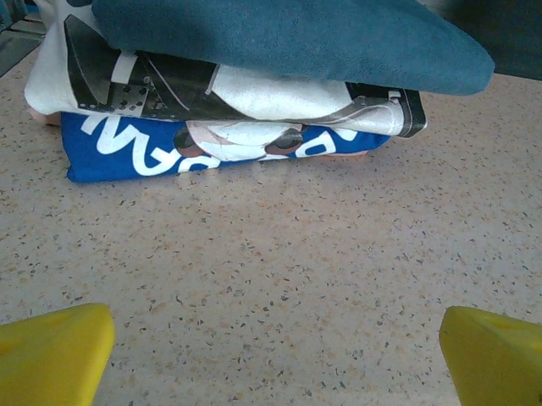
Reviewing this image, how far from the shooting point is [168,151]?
209mm

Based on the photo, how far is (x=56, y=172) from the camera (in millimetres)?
213

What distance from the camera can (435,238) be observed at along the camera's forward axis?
225 mm

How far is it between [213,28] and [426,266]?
7.15 inches

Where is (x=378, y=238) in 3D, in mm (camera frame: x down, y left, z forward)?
(23, -71, 217)

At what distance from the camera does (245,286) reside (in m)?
0.180

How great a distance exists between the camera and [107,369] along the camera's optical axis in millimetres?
143

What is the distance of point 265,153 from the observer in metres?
0.228

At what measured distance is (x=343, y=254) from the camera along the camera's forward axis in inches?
8.05

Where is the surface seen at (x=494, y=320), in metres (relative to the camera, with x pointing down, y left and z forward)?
(0.029, -0.055, 0.079)

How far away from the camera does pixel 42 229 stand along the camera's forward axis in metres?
0.184

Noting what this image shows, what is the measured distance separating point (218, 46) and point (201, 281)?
0.118 metres

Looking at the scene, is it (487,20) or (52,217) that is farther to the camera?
(487,20)

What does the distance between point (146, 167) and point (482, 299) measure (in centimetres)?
22.3

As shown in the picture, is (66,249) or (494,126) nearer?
(66,249)

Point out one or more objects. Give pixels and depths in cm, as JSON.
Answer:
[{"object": "white printed cloth t-shirt", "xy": [254, 89], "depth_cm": 17.7}]

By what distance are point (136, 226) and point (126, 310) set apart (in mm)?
52

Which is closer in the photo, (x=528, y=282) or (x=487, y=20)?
(x=528, y=282)
